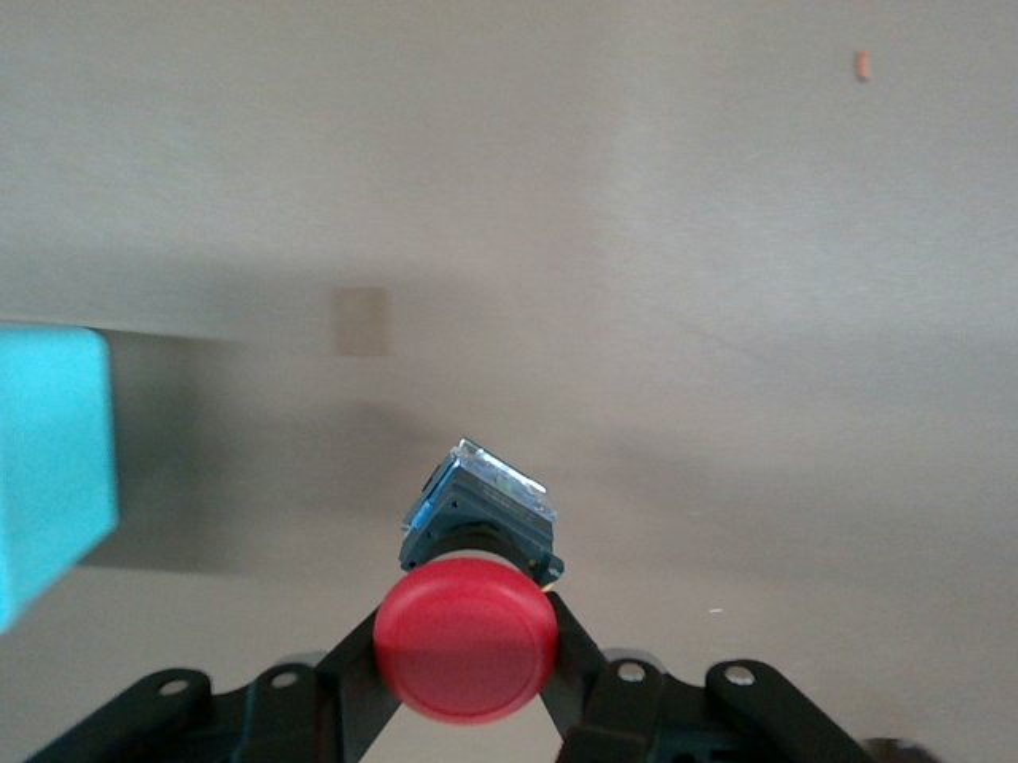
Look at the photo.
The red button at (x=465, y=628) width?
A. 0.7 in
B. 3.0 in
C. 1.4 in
C.
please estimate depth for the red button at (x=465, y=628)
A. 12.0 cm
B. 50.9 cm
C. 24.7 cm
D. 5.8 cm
A.
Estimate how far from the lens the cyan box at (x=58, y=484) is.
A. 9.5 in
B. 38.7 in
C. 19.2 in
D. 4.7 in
A.
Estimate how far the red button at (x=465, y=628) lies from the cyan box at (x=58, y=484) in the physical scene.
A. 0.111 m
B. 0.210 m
B.
